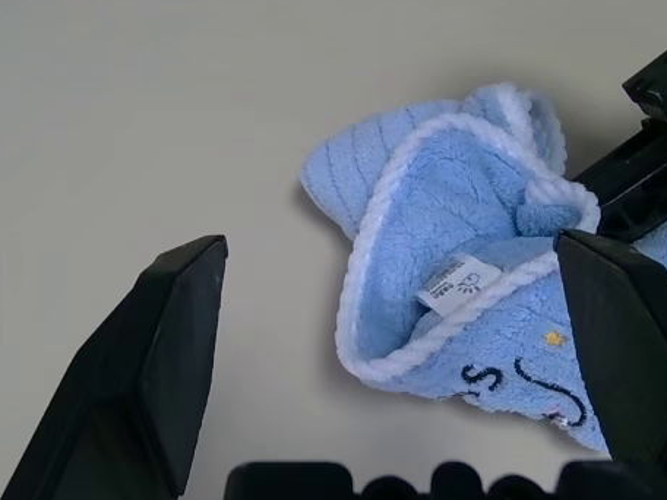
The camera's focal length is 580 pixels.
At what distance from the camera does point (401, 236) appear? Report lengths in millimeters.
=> 235mm.
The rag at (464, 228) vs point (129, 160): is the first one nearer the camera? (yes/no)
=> Yes.
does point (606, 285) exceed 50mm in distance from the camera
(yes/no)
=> Yes.
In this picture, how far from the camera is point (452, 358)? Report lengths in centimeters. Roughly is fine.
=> Its depth is about 21cm.
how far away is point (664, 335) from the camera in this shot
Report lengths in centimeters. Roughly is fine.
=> The camera is 8cm from point (664, 335).
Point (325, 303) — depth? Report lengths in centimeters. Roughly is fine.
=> It's 25cm away.
